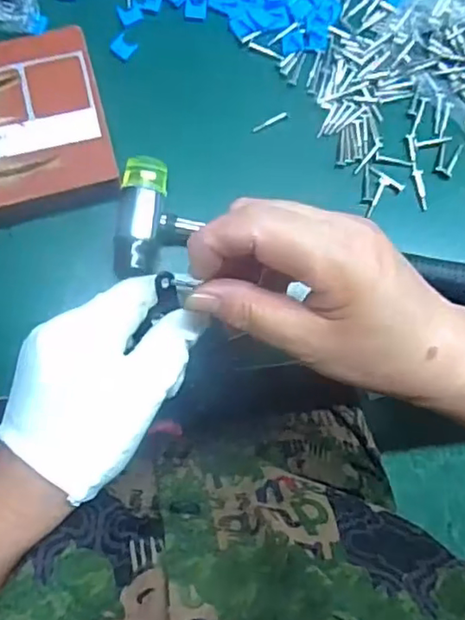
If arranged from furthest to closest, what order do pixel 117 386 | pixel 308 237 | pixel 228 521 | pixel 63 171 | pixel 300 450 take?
1. pixel 300 450
2. pixel 63 171
3. pixel 228 521
4. pixel 117 386
5. pixel 308 237

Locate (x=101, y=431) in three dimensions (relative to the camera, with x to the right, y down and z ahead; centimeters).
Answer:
(-6.5, 6.1, 27.8)

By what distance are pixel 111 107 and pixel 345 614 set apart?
330 millimetres

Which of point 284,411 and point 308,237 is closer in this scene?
point 308,237

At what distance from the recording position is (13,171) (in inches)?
14.09

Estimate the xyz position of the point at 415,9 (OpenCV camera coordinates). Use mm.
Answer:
(121, -199, 421)

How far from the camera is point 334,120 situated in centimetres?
40.9

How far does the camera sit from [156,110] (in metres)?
0.399

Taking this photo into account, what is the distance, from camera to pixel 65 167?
360 millimetres

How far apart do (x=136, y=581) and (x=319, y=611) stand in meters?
0.093

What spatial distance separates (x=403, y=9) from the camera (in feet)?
1.383

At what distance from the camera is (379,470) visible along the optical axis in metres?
0.561

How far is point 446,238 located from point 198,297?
21.4cm

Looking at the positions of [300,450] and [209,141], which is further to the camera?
[300,450]

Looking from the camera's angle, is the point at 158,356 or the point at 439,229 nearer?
the point at 158,356

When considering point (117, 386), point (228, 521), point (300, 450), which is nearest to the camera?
point (117, 386)

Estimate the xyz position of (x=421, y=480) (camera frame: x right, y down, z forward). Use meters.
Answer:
(0.367, 0.337, 1.146)

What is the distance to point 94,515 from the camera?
306mm

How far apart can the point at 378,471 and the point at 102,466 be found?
0.357 metres

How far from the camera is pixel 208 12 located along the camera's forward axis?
1.355 feet

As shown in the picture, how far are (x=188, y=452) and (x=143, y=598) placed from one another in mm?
165

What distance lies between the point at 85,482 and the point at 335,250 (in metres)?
0.159

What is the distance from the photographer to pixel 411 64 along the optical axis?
0.418m
